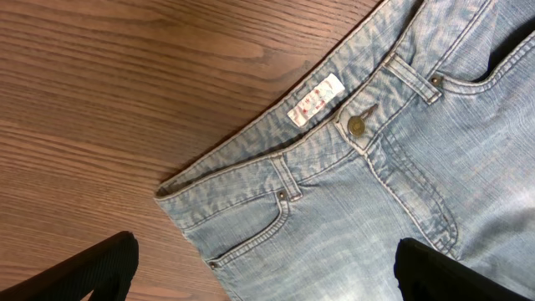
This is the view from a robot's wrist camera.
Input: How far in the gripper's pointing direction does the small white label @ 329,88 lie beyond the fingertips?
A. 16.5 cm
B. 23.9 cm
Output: A.
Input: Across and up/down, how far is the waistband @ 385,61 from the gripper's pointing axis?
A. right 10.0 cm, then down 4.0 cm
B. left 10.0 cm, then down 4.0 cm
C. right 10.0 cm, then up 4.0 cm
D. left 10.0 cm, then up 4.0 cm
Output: C.
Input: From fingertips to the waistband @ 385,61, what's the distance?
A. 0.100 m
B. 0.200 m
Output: B.
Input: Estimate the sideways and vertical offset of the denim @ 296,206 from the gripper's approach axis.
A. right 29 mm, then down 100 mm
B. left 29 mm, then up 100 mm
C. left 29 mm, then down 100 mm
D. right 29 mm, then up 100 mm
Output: A.
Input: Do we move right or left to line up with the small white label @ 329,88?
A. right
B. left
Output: A.
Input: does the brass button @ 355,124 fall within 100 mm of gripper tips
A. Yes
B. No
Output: B.
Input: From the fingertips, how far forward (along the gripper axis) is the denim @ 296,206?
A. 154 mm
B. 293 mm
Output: A.
